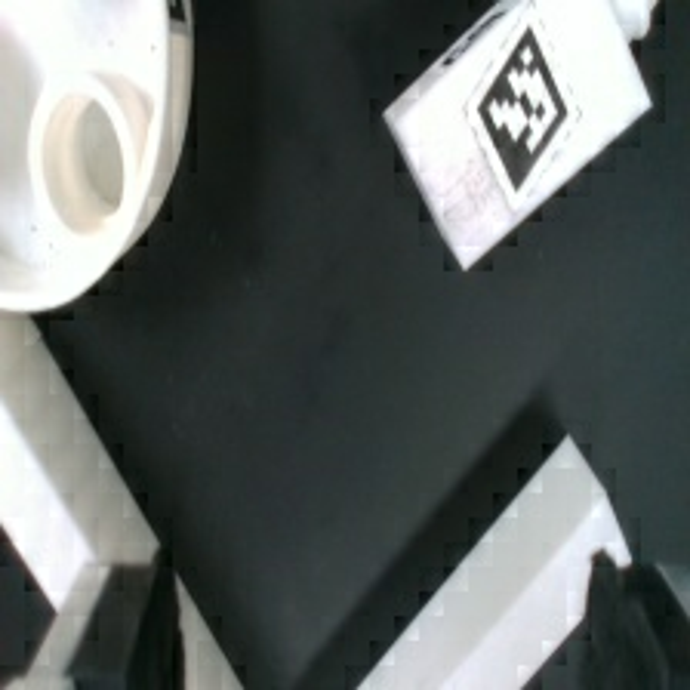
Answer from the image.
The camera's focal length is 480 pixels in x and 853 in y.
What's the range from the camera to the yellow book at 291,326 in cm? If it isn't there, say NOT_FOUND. NOT_FOUND
